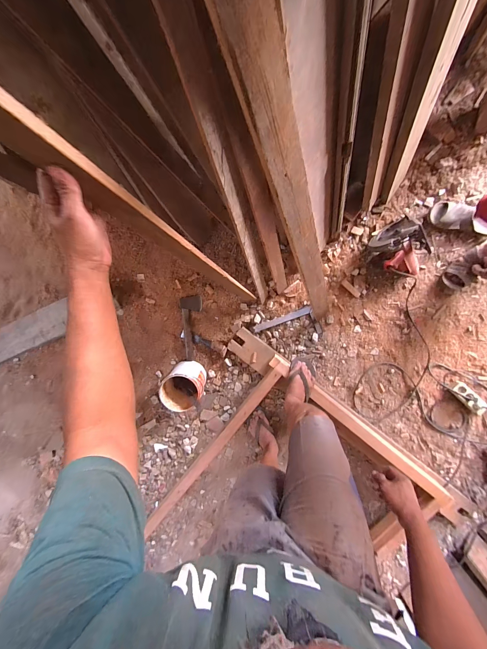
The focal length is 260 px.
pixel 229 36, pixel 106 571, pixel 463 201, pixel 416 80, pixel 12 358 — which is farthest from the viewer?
pixel 12 358

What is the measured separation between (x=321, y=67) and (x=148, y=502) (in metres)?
1.829

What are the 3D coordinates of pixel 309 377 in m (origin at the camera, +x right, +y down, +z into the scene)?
(0.273, 0.226, 1.090)

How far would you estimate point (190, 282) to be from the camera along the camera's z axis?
1.243m

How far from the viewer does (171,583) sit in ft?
0.748

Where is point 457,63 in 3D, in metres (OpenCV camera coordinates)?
(0.866, -1.054, 1.089)

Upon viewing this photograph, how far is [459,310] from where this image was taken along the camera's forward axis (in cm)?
117.2

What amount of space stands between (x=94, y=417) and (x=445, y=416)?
143.5cm

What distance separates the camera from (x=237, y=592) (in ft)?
0.818

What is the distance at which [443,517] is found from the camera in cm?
119.8

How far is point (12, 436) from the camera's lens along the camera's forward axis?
139.7 cm

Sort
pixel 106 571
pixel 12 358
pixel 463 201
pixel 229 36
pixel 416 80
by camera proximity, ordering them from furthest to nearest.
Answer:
1. pixel 12 358
2. pixel 463 201
3. pixel 416 80
4. pixel 229 36
5. pixel 106 571

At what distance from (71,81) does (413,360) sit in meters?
1.505

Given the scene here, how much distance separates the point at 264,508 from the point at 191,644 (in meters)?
0.498

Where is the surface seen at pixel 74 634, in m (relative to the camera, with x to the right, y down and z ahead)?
(-0.108, 0.199, 0.164)

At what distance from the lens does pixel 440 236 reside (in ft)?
3.686

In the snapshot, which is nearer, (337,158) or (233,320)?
(337,158)

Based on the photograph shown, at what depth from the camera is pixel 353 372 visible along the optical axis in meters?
1.245

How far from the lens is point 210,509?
1352 mm

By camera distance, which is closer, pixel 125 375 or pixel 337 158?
pixel 125 375

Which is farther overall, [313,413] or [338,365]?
[338,365]

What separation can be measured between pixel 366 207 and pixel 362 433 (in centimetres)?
98.0

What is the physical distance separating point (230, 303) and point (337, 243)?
1.831 feet
